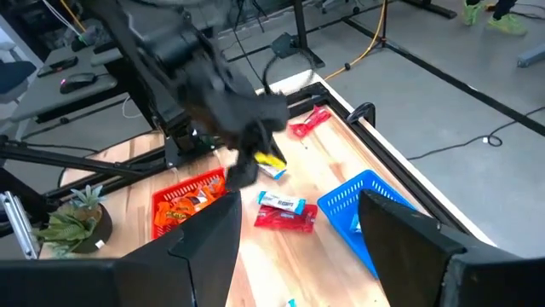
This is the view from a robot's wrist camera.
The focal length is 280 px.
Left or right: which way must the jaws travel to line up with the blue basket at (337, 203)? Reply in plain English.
To center on the blue basket at (337, 203), the arm must translate right.

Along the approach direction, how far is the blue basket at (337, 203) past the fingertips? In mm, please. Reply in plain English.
Moving straight along its axis, the tool tip reaches the level of the blue basket at (337, 203) after 327 millimetres.

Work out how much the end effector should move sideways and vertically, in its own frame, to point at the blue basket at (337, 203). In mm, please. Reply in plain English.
To line the gripper up with the blue basket at (337, 203) in its own frame, it should move 92 millimetres right and 196 millimetres down.

